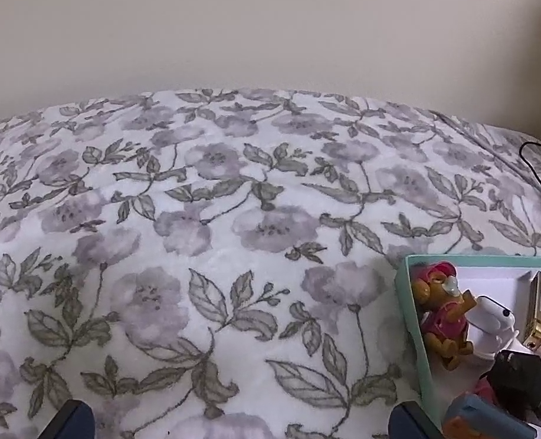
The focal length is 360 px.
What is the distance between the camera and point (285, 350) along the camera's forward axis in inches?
9.42

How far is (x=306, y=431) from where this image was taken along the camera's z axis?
0.199 m

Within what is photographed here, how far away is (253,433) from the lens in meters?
0.196

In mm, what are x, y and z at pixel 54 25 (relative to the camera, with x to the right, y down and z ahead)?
(-335, -348, 464)

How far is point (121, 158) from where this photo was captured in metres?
0.402

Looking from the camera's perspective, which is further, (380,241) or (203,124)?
(203,124)

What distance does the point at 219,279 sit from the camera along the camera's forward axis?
0.281 metres

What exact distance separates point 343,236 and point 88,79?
1.610 feet

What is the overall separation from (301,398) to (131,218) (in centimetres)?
22.6

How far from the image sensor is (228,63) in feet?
1.698

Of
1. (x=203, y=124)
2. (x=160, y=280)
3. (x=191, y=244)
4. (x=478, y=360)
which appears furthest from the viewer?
(x=203, y=124)

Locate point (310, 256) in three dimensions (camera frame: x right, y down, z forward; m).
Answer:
(0.033, 0.030, 0.300)

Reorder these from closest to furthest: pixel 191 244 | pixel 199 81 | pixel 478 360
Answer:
pixel 478 360 < pixel 191 244 < pixel 199 81

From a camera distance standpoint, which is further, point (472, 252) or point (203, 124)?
point (203, 124)

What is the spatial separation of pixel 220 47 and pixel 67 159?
0.271m

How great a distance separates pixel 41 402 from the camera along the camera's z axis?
7.77 inches

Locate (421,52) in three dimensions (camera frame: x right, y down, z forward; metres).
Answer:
(0.232, -0.270, 0.486)

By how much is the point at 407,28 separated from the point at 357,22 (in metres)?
0.075

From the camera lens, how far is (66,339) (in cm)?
23.6

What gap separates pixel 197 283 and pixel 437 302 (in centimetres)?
18.3

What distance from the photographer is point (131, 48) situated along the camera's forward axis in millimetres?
499

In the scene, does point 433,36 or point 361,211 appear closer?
point 361,211
